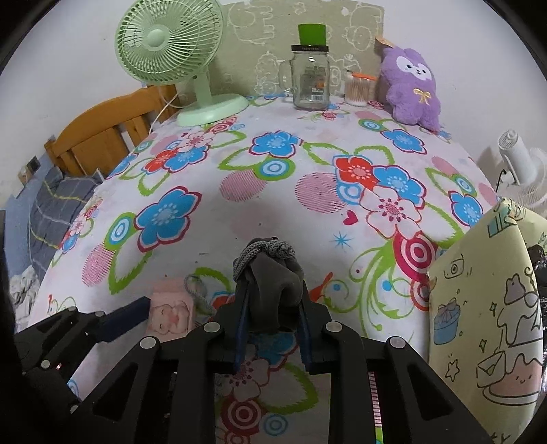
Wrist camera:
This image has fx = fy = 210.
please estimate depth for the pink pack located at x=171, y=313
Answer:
124 mm.
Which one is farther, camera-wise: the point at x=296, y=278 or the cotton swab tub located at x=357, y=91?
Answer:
The cotton swab tub located at x=357, y=91.
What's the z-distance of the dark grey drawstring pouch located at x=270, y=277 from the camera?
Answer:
104 mm.
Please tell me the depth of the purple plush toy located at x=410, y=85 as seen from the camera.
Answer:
273 mm.
